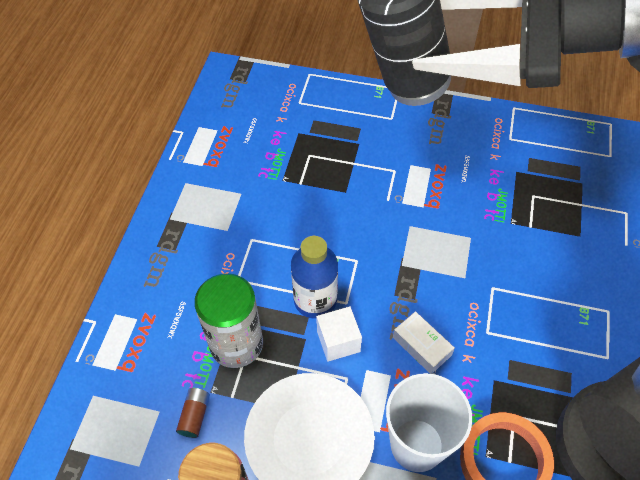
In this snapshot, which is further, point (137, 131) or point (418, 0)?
point (137, 131)

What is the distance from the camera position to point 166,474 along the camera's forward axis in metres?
0.759

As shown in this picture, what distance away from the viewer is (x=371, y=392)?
0.808 m

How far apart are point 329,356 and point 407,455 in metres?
0.169

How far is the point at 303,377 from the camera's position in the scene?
80.1 centimetres

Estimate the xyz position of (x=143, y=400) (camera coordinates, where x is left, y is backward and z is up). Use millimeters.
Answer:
(208, -805, -189)

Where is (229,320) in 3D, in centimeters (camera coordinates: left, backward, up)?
(9.6, -72.6, -8.6)

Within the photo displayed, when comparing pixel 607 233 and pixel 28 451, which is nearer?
pixel 28 451

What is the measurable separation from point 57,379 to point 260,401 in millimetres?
250

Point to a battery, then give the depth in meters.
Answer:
(193, 413), 0.770 meters

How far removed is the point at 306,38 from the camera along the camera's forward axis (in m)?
2.172

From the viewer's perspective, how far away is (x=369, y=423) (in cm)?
77.1

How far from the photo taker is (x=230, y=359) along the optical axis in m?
0.799

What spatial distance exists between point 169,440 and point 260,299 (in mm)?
204

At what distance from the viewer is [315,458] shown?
2.503 ft

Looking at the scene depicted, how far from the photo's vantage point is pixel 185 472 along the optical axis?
64.5 centimetres

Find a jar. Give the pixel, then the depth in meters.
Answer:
[406,43], 0.688 meters

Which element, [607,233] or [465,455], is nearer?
[465,455]

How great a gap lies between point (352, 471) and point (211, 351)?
0.700ft
